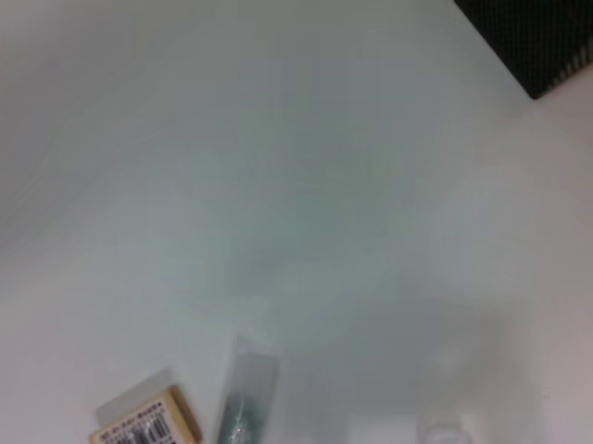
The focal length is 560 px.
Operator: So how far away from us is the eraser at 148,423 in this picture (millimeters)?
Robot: 195 mm or so.
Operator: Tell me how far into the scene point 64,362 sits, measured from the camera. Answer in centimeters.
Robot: Looks like 21.0 cm.
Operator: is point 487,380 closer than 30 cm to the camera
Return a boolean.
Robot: true
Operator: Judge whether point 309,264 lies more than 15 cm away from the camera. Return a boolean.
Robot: true
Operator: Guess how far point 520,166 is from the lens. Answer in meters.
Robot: That's 0.216 m.
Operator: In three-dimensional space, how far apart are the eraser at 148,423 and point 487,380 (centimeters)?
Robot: Looks like 12.0 cm.
